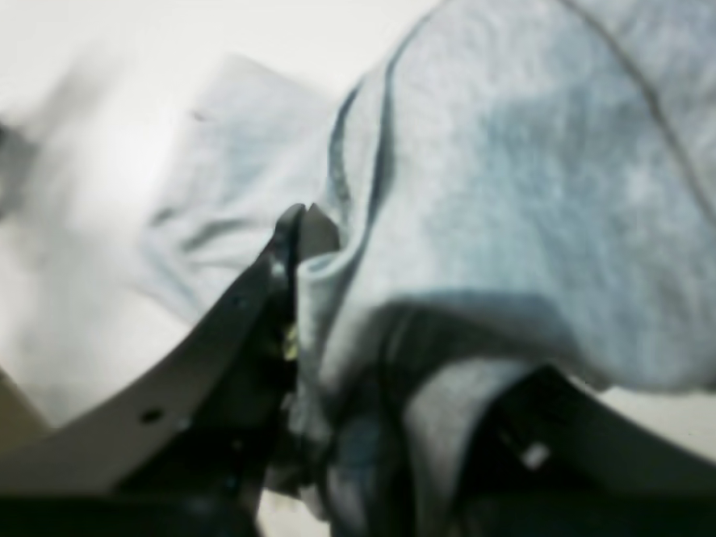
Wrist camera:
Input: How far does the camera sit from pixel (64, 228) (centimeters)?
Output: 31.8 centimeters.
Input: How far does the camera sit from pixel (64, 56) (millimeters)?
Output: 328 millimeters.
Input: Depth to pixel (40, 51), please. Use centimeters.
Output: 33.9 centimeters.
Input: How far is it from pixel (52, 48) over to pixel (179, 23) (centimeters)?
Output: 11.9 centimeters.
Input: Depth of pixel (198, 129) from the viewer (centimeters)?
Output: 27.3 centimeters.
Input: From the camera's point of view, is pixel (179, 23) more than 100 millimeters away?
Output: Yes.
